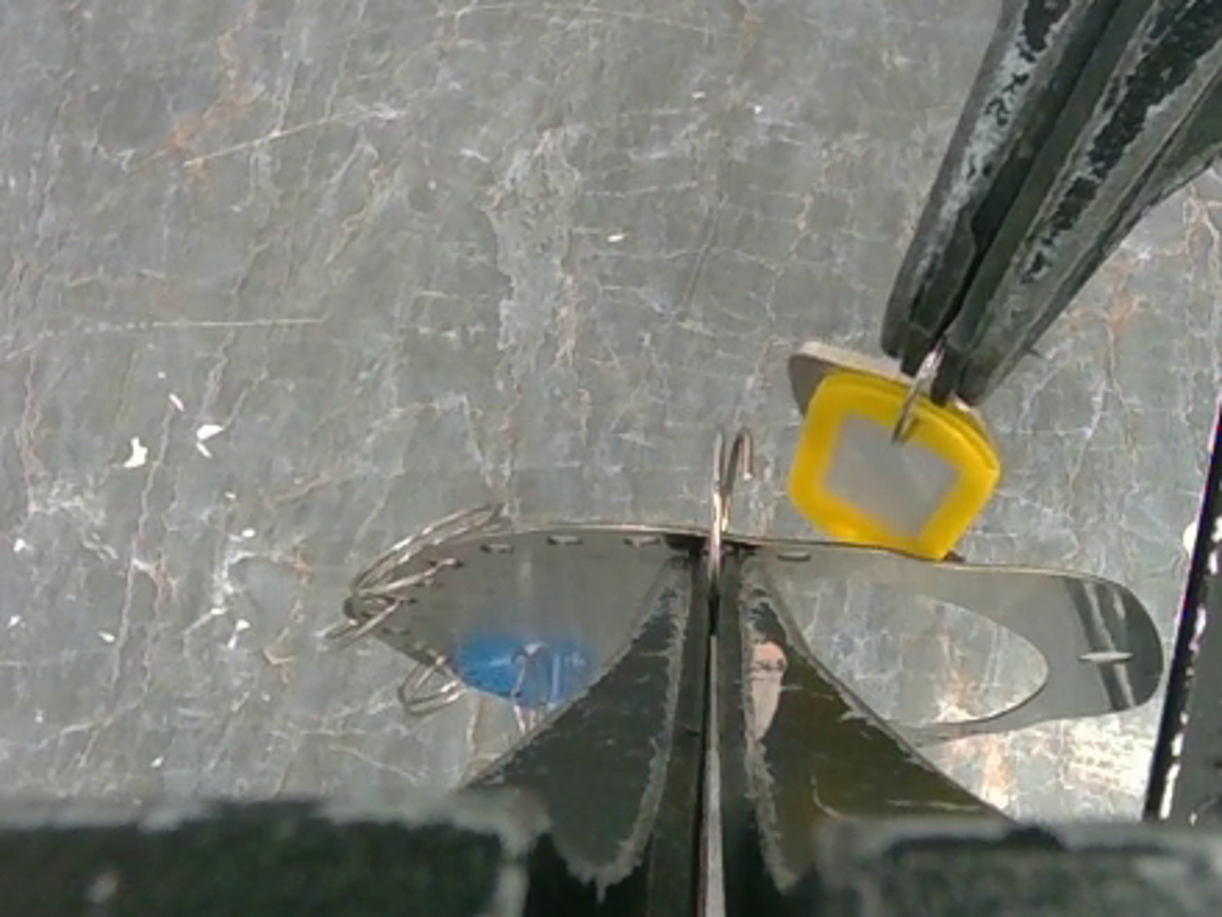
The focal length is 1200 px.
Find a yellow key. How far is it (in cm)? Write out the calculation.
Position in the image: (895, 496)
Edge pixels: (805, 435), (994, 491)
Apparent span = sqrt((994 - 805)**2 + (491 - 435)**2) = 197 px
Physical span ~ 2.1 cm
Distance from the camera = focal length * physical span / apparent span = 1200 * 2.1 / 197 = 12.8 cm
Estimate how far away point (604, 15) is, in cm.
49.0
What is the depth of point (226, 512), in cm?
40.1
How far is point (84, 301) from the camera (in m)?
0.435
